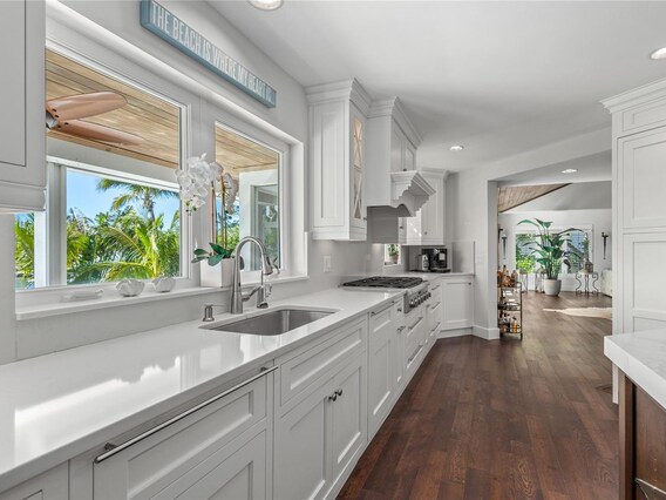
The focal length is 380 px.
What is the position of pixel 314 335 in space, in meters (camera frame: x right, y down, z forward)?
(-0.07, 0.33, 1.48)

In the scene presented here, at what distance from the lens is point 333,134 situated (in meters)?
2.84

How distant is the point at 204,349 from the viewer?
1.26 metres

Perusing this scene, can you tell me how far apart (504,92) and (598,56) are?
26.2 inches

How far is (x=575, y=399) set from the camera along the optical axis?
2972mm

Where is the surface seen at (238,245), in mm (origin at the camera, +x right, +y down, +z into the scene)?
(-470, -21, 1914)

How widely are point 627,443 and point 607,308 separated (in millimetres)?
8274

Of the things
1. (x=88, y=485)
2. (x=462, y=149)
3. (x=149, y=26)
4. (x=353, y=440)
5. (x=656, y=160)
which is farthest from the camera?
(x=462, y=149)

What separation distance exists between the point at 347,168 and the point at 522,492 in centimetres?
221

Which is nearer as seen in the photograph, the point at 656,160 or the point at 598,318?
the point at 656,160

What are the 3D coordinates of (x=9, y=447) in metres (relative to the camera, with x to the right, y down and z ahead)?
(-0.52, 0.32, 0.63)

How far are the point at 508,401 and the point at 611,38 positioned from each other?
2600mm

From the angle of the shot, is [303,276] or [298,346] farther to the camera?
[303,276]

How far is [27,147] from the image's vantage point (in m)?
0.78

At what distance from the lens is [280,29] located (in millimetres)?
2117

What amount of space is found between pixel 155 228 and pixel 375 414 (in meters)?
1.69

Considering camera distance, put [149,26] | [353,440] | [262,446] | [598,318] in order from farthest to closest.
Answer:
1. [598,318]
2. [353,440]
3. [149,26]
4. [262,446]

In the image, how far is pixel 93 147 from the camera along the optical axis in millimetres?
1516

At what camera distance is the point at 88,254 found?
1.50 m

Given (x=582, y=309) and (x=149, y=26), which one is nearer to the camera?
(x=149, y=26)

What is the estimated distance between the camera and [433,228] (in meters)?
5.43

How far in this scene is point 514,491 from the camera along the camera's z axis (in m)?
1.87

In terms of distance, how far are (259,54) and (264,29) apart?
222 mm
